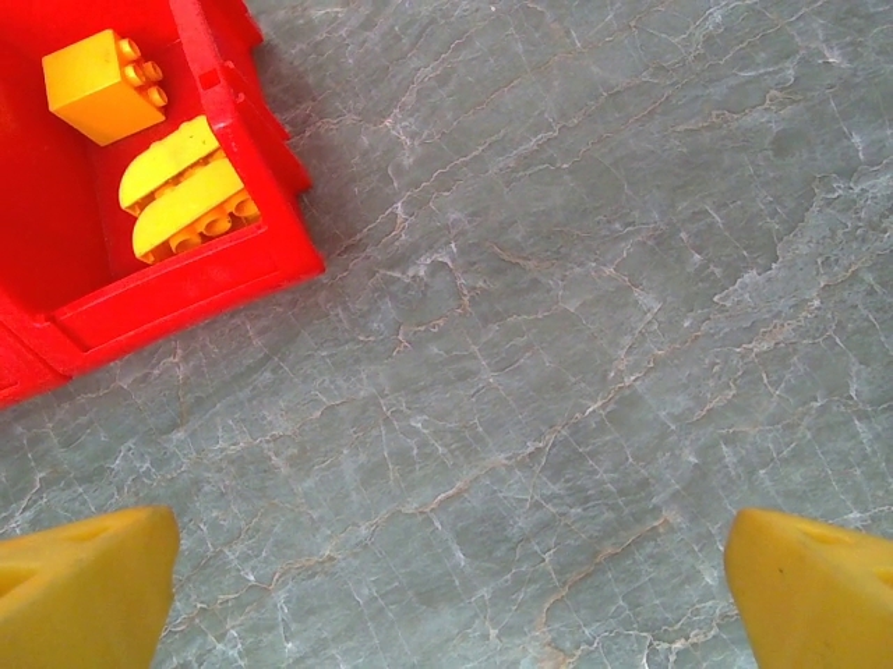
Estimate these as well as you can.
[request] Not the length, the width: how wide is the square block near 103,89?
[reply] 5.3cm
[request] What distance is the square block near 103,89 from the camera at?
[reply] 25.1cm
